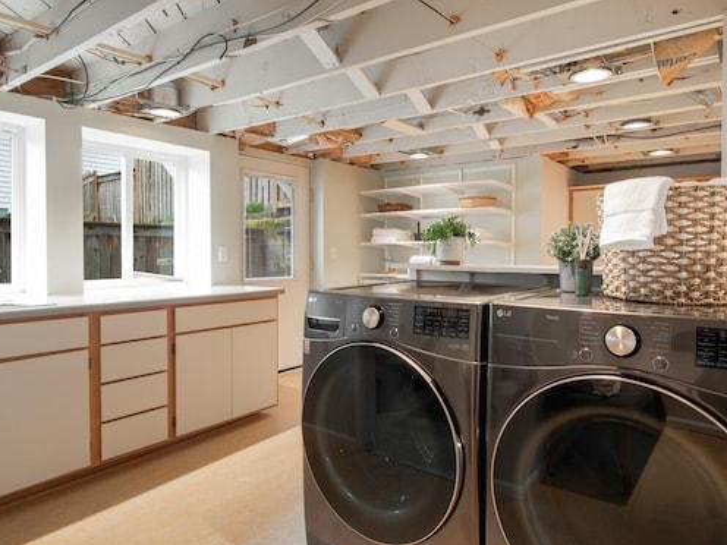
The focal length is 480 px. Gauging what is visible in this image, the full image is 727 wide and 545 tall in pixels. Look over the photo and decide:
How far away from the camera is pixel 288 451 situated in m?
2.87

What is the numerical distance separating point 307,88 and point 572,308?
255cm

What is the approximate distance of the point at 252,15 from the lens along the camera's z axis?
2.08m

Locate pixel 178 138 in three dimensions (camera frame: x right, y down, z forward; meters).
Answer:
(-1.37, -1.00, 3.64)

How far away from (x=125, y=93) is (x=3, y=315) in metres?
1.37

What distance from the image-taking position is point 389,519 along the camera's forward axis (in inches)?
57.1

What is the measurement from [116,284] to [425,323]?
294cm

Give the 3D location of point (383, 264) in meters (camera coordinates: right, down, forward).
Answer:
(0.24, -0.10, 5.48)

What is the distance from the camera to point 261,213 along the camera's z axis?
463 centimetres

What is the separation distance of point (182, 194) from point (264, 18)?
2270 mm

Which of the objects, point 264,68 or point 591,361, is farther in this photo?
point 264,68

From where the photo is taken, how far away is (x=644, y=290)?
1.19 m

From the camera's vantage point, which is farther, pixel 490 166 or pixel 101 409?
pixel 490 166

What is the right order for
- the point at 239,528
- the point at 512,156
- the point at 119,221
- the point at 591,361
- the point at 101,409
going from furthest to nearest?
the point at 512,156
the point at 119,221
the point at 101,409
the point at 239,528
the point at 591,361

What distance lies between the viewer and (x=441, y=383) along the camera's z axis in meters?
1.31

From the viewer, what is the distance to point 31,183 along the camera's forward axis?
3086 mm

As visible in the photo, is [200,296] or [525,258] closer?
[200,296]

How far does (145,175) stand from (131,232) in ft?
1.58

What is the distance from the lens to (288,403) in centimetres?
377

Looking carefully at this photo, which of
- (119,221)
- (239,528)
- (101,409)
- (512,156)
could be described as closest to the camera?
(239,528)

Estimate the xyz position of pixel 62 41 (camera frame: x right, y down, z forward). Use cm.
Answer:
(-137, -106, 228)

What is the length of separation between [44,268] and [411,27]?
8.36 feet

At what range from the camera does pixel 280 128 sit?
12.9 feet
